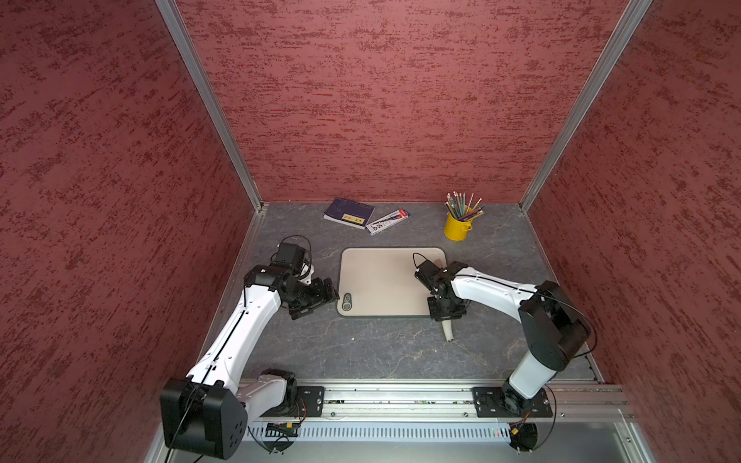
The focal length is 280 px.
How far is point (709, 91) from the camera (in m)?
0.573
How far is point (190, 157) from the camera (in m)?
0.830
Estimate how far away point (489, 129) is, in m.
0.989
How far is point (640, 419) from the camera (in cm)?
72.2
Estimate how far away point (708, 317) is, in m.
0.576
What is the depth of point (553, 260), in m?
1.086
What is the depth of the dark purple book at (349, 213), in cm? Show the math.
Edge pixels: (328, 208), (370, 218)
Actual size ≈ 18.9 cm
Size in the image = √((370 - 328)² + (218 - 208)²) = 43 px
Depth = focal length × actual size / size in the image = 280 × 18.9 / 43 = 123.1 cm
